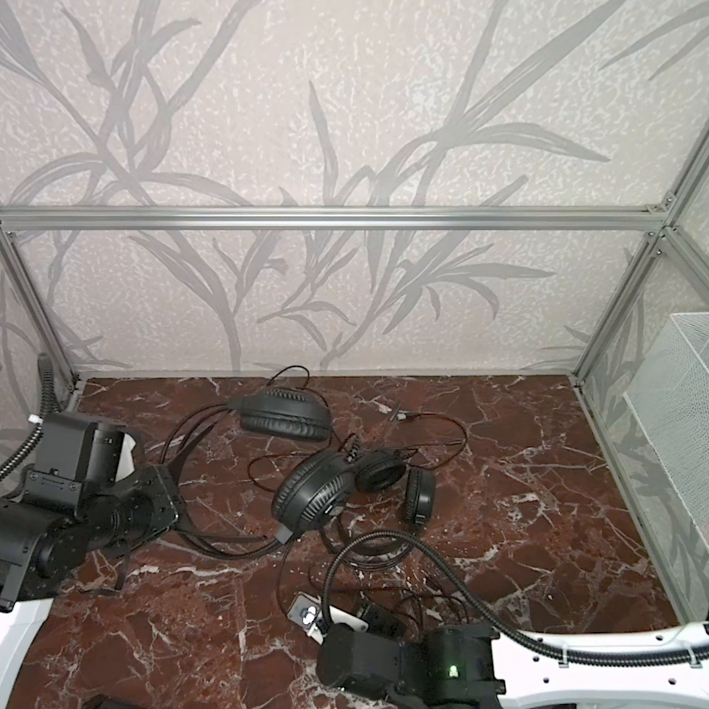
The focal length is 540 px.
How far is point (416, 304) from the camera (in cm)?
114.4
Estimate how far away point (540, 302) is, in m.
1.14
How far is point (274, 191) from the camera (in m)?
0.95
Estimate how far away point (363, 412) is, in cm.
117.3
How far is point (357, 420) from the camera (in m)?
1.16
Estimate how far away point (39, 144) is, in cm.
88.2
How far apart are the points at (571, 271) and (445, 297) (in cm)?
24.8
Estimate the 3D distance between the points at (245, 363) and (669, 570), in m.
0.94
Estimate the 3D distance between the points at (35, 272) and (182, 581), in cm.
66.2
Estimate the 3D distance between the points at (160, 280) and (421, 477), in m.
0.64
